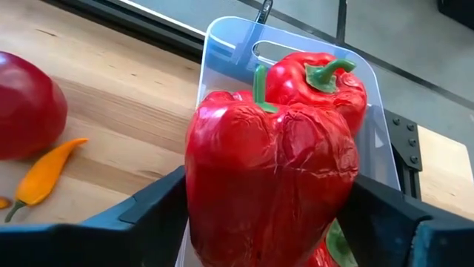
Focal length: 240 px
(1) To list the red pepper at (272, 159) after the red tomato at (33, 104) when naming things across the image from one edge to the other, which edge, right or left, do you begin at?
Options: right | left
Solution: left
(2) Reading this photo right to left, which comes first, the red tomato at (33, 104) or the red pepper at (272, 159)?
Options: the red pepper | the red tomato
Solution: the red pepper
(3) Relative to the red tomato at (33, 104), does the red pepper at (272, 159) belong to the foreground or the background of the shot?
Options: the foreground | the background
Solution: the foreground
